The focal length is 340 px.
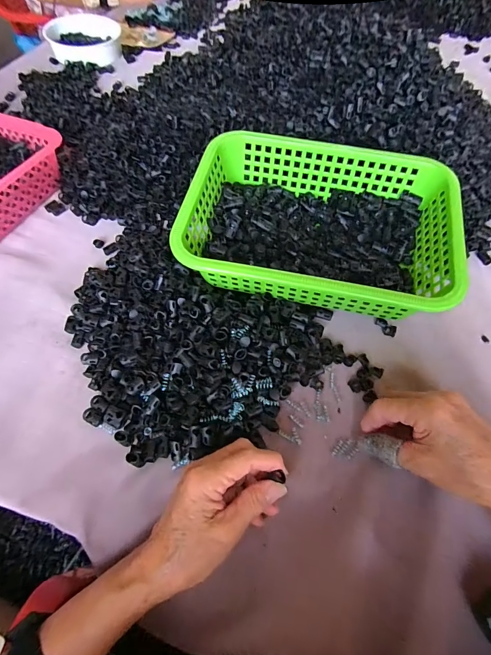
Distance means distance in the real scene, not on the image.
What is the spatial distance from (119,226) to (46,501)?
1.193 feet

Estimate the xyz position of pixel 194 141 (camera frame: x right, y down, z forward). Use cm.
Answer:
(-7.7, -28.3, 53.2)

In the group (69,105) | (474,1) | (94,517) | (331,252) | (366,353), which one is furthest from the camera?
(474,1)

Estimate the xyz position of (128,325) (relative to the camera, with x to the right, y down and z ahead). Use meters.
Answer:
(-0.130, -0.001, 0.385)

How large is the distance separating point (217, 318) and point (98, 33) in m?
0.94

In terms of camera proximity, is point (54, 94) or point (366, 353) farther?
point (54, 94)

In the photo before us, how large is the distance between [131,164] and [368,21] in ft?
1.42

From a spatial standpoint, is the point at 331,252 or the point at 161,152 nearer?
the point at 331,252

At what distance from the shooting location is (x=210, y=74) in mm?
602

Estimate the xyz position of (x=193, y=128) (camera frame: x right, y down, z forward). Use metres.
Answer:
(-0.079, -0.302, 0.530)

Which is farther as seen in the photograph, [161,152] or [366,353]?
[161,152]

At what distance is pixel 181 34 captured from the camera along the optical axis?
0.96 meters

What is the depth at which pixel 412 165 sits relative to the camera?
42.7 cm

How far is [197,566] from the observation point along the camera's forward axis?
0.24m

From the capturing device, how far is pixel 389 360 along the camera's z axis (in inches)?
15.06

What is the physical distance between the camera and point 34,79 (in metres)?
0.74

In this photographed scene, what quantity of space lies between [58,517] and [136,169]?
482 millimetres

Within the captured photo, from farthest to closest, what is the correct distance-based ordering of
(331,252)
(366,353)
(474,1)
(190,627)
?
(474,1), (331,252), (366,353), (190,627)

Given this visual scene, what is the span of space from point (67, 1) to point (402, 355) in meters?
1.43

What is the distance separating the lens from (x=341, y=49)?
533 millimetres

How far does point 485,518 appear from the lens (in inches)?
11.35

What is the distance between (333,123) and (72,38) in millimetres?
764

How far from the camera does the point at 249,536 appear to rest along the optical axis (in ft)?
0.98
